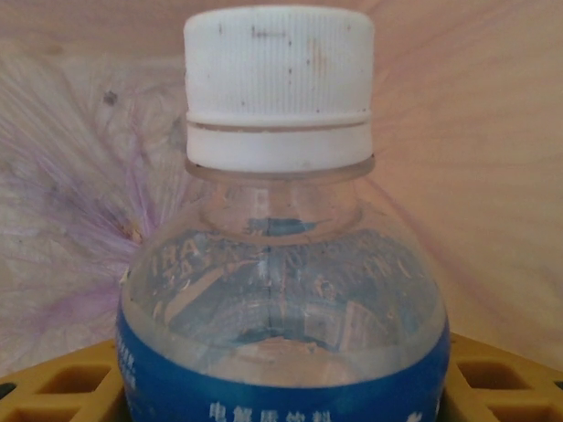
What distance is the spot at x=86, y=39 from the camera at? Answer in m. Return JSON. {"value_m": 0.177}
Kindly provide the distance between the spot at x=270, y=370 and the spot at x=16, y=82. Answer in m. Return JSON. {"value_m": 0.200}
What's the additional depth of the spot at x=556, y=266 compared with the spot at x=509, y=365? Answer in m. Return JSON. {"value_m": 0.168}
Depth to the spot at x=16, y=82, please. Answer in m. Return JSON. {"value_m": 0.176}
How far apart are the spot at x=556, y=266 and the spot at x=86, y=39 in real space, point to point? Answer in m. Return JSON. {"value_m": 0.308}
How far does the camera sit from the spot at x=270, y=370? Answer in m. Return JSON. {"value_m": 0.053}
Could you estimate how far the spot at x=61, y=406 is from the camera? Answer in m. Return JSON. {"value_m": 0.058}
